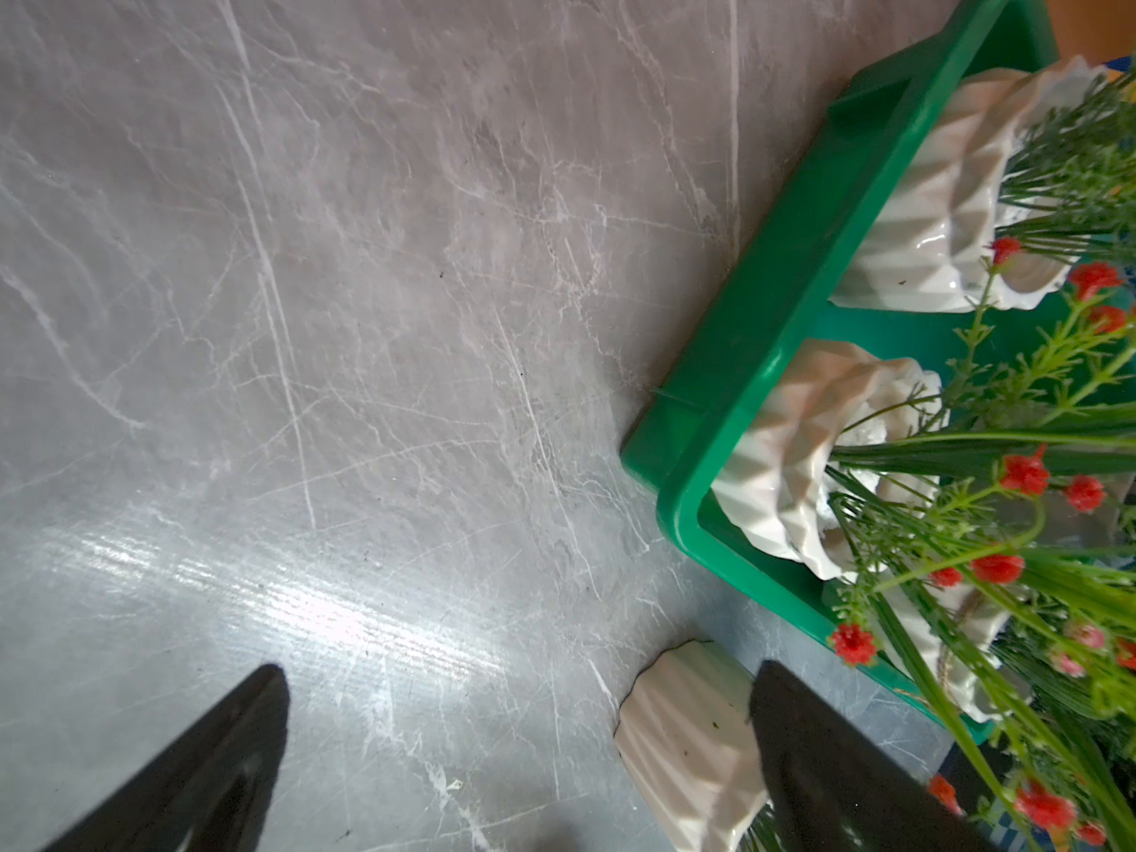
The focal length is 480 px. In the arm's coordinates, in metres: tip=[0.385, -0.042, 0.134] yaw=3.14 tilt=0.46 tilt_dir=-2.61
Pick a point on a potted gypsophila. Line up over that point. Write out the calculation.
Potted gypsophila: at (1065, 161)
Going straight down, the gripper lands at: (412, 480)
Error right in the image: about 0.199 m
Error up in the image: about 0.109 m
Image right, in the arm's axes = (cos(yaw), sin(yaw)) = (cos(3.14), sin(3.14)) = (-1.000, 0.002)
Image up, in the arm's axes = (-sin(yaw), cos(yaw)) = (-0.002, -1.000)
Move = error right * image right + error up * image up = 0.199 * (-1.000, 0.002) + 0.109 * (-0.002, -1.000) = (-0.199, -0.109) m
New position = tip + move = (0.385, -0.042) + (-0.199, -0.109) = (0.186, -0.151) m
Length of the move = sqrt((-0.199)^2 + (-0.109)^2) = 0.227 m
Already lined up (within 0.02 m)? 0.227 >= 0.02, so no
